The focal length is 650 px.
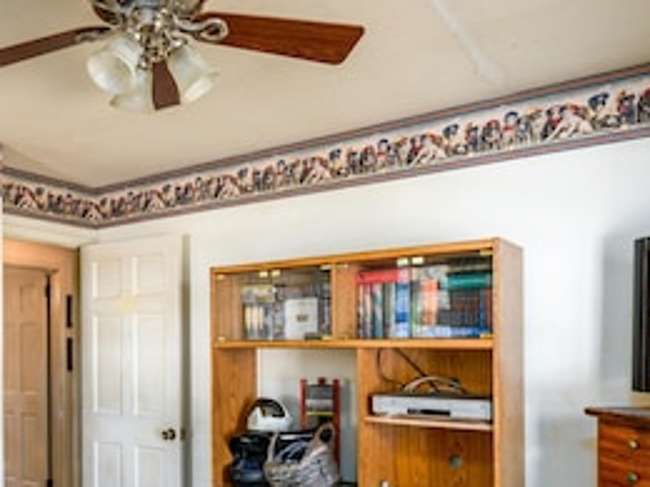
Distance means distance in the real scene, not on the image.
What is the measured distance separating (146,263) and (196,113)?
45.2 inches

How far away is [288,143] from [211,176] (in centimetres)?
53

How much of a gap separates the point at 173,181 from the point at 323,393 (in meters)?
1.56

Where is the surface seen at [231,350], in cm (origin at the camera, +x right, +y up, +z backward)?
(-50, -56, -333)

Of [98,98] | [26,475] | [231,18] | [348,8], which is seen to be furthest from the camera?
[26,475]

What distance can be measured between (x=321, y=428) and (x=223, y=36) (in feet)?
6.54

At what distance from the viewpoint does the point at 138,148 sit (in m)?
3.39

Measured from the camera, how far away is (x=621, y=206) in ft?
9.49

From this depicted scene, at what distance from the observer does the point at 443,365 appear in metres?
3.05

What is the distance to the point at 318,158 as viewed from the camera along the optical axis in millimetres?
3501

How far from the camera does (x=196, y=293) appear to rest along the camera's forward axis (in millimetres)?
3762

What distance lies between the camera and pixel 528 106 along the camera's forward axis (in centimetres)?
307

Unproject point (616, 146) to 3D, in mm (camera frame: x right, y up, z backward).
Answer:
(1035, 328, -2933)

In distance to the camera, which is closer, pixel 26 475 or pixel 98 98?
pixel 98 98

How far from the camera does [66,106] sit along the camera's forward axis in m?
2.72

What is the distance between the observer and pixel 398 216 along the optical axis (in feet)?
10.8

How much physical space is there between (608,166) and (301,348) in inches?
55.9

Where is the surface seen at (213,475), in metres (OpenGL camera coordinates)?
(-0.56, -1.16, -3.08)

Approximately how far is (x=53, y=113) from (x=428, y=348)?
1912mm

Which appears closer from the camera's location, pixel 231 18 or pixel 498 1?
pixel 231 18

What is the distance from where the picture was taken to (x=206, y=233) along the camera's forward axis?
3753 millimetres

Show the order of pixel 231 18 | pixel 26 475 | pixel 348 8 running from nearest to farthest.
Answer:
pixel 231 18
pixel 348 8
pixel 26 475

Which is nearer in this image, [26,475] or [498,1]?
[498,1]
